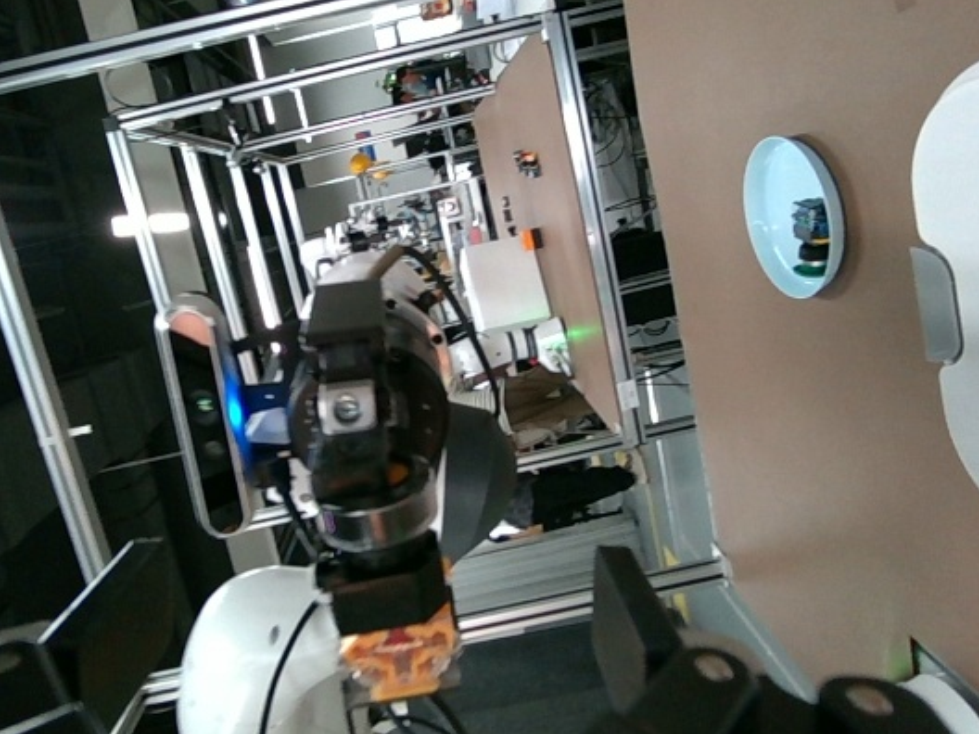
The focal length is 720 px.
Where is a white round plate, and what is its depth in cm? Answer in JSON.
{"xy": [787, 175], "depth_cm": 78.8}
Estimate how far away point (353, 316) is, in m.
0.267
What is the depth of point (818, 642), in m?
0.983
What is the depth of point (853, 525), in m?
0.825
